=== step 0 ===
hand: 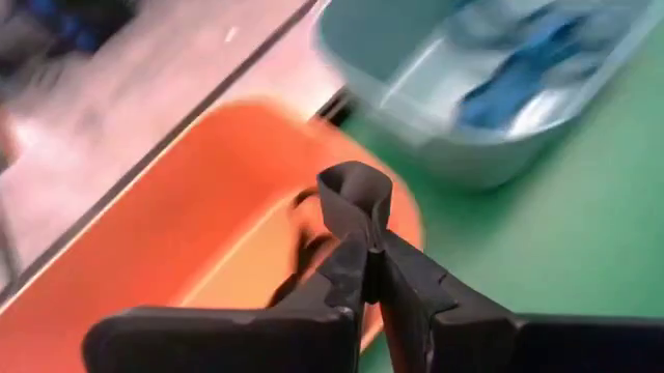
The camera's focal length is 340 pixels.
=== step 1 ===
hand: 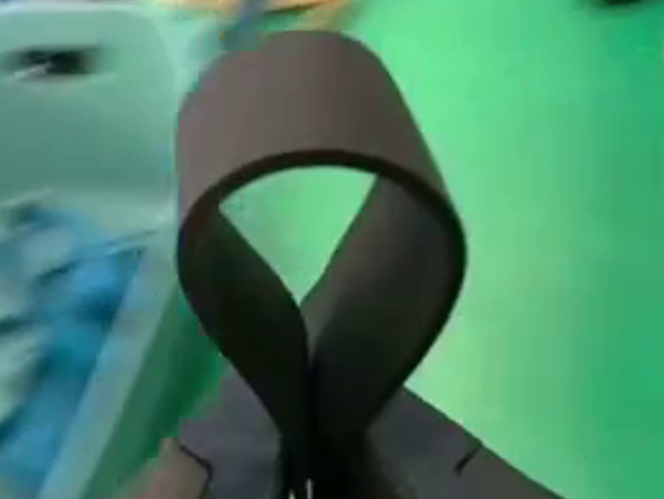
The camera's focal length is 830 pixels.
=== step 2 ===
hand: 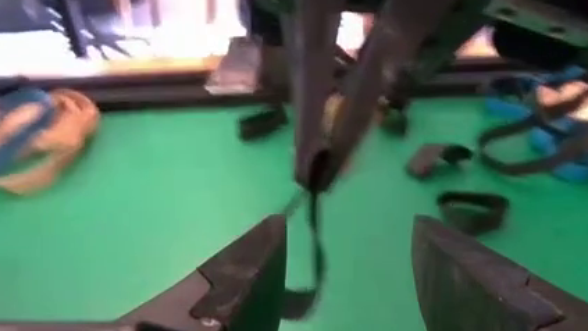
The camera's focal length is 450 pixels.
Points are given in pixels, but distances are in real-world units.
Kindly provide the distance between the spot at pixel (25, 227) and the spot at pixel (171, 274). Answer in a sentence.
A straight line from the spot at pixel (25, 227) to the spot at pixel (171, 274) would be 0.13 m long.

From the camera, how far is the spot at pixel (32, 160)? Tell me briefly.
The spot at pixel (32, 160) sits 0.41 m from the camera.

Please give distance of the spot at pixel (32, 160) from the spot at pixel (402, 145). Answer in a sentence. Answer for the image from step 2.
The real-world distance between the spot at pixel (32, 160) and the spot at pixel (402, 145) is approximately 0.34 m.

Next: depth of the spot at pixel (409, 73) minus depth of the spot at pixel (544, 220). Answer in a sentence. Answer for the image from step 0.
The spot at pixel (409, 73) is farther from the camera than the spot at pixel (544, 220) by 0.09 m.

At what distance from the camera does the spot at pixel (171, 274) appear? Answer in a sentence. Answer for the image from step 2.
The estimated depth of the spot at pixel (171, 274) from the camera is 0.30 m.

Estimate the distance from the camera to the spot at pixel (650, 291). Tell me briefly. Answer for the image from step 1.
The depth of the spot at pixel (650, 291) is 0.37 m.

